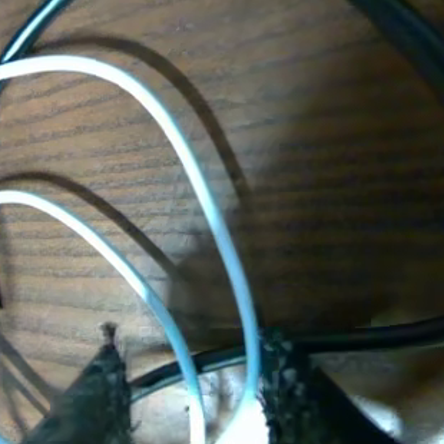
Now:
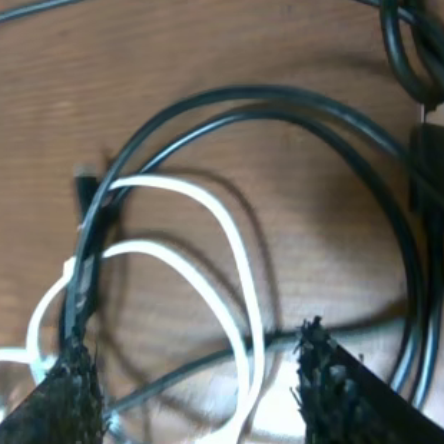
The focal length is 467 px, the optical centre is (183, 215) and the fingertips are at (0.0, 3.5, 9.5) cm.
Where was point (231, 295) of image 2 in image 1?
[165, 266]
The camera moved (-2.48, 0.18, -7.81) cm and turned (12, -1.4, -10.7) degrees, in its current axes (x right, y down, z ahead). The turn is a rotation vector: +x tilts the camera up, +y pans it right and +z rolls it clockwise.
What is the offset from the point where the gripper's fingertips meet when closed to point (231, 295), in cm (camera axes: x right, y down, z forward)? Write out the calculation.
Same point in image 1: (165, 266)
Lens distortion: small
Corrected for the turn = (165, 266) rotated by (-12, 1.4, 10.7) degrees = (157, 365)
Disparity in x = 157 - 231 = -74 px
Pixels from centre = 157 - 183 = -26 px
Depth = (focal length * move right - pixels from centre * move ahead) / disparity = (467 * (-2.48) - (-26) * (-7.81)) / (-74) = (-1158.16 - 203.06) / (-74) = -1361.22 / (-74) = 18.4 cm
Right of the camera = (x - centre x) * depth / focal length = (231 - 183) * 18.4 / 467 = 1.9 cm
Down from the camera = (y - centre y) * depth / focal length = (295 - 215) * 18.4 / 467 = 3.2 cm
Offset = (right, down, depth) - fingertips = (1.9, 3.2, 18.4) - (0.0, 3.5, 9.5) = (1.9, -0.3, 8.9) cm
Would closing now pinch that exact spot? no
